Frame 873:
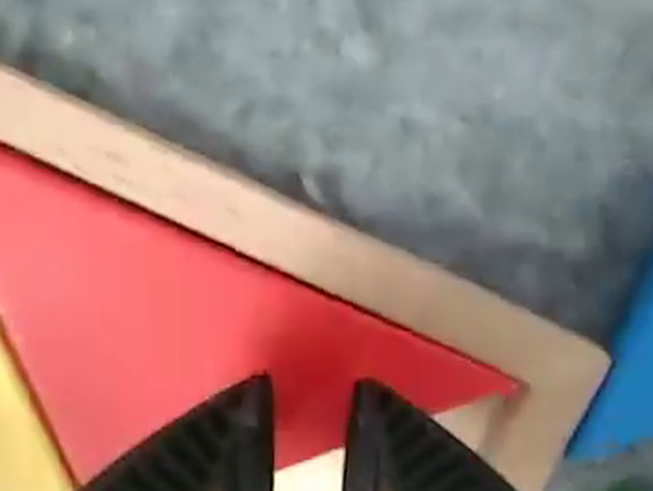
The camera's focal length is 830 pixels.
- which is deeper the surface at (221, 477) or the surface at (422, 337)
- The surface at (422, 337).
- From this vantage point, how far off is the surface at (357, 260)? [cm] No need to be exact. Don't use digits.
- Twelve centimetres.
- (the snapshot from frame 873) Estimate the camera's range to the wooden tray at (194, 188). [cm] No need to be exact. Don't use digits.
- Twelve centimetres.
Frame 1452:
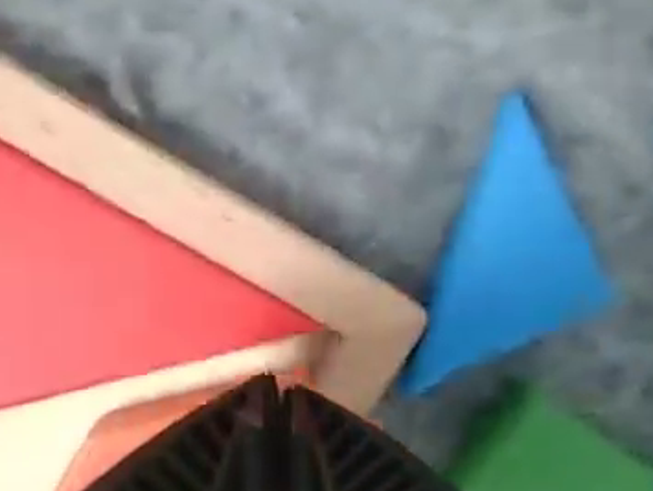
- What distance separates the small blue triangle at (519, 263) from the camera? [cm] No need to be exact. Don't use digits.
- Twelve centimetres.
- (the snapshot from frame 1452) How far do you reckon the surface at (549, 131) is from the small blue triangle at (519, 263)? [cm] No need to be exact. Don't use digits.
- Two centimetres.
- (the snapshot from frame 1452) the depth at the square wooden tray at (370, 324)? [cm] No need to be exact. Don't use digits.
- Twelve centimetres.
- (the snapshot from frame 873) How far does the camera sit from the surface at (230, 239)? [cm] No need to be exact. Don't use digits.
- Twelve centimetres.
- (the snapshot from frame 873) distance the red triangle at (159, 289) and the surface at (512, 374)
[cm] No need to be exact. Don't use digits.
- Five centimetres.
